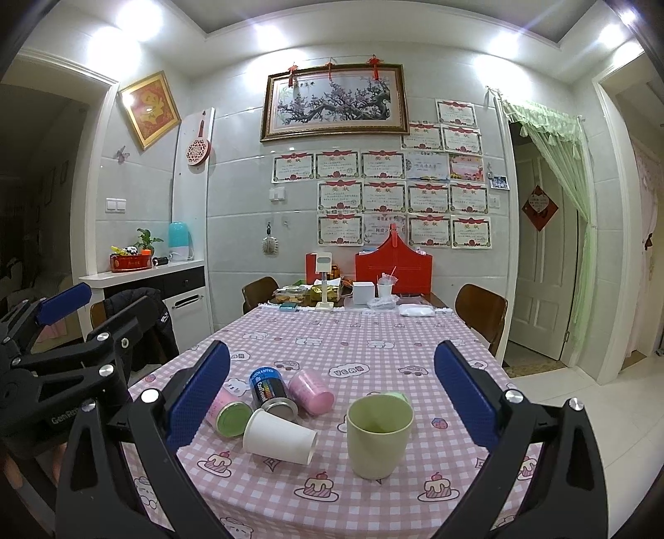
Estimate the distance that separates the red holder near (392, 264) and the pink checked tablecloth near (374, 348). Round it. 0.7 meters or so.
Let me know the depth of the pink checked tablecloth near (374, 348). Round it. The camera is 0.7 meters from the pink checked tablecloth near (374, 348).
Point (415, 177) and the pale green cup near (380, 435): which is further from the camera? Point (415, 177) is the more distant one.
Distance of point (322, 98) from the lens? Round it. About 1.4 meters.
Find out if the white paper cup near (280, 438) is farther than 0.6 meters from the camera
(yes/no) no
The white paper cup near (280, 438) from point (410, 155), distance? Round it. Somewhere around 1.6 meters.
